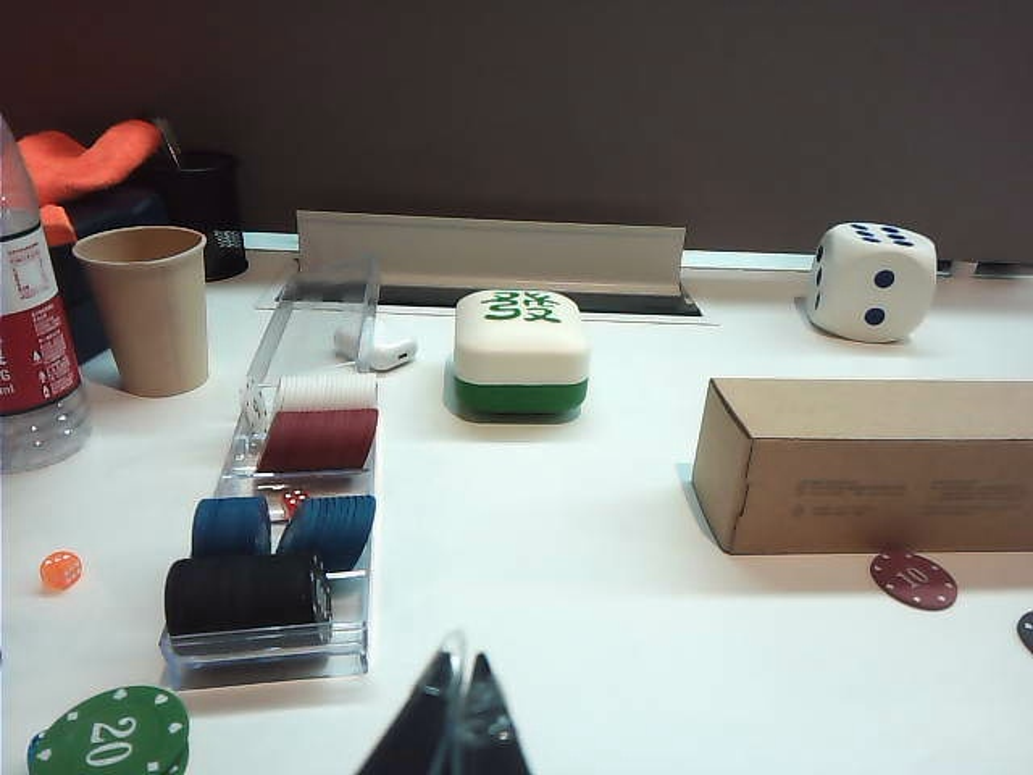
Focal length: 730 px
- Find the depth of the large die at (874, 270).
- approx. 589 millimetres
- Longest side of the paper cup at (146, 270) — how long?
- approx. 108 millimetres
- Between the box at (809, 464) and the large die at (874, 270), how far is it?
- approx. 311 millimetres
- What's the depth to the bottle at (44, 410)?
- approx. 392 millimetres
